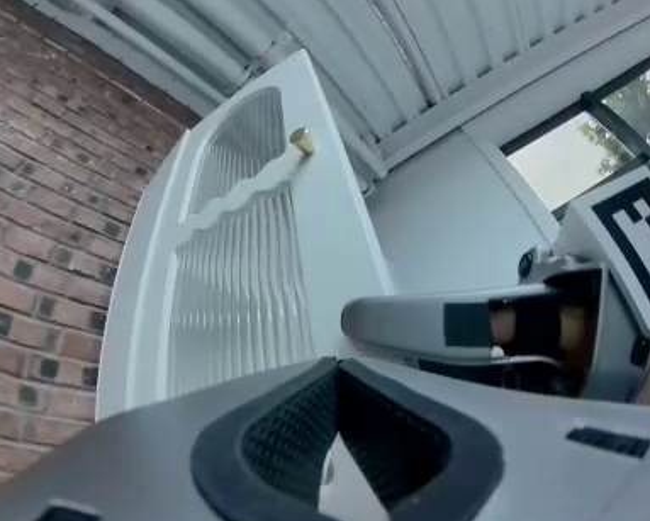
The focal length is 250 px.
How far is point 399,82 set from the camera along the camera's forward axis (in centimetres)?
140.0

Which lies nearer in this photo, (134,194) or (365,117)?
(134,194)

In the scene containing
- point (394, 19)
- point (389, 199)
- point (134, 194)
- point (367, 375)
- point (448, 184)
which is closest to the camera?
point (367, 375)

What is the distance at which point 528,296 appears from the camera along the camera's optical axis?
9.0 cm

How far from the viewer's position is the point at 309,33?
3.508 feet

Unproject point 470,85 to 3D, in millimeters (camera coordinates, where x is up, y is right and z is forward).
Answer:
(1217, 1021, 1400)

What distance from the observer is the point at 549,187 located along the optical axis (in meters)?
1.341

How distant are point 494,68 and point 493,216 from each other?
3.716 ft

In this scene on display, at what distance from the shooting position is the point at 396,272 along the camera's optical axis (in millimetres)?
1519

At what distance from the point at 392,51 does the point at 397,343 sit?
1.735 metres

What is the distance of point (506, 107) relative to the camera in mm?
1358

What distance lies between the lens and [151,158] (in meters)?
0.741

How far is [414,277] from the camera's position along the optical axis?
143.3 cm

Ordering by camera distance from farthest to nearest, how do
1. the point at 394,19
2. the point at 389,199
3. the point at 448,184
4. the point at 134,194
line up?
1. the point at 389,199
2. the point at 448,184
3. the point at 394,19
4. the point at 134,194

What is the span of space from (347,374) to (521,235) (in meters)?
1.448

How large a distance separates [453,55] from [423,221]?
1131mm

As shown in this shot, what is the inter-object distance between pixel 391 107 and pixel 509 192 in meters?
0.968

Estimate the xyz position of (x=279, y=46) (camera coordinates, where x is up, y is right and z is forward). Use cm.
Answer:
(87.2, -20.0, 84.3)

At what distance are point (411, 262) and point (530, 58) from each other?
1680 mm

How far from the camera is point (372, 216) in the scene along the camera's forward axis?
5.824 ft

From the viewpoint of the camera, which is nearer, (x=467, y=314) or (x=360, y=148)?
(x=467, y=314)

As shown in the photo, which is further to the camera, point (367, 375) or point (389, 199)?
point (389, 199)

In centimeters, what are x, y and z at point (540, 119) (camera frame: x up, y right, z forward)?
(102.7, 160.7, 137.9)
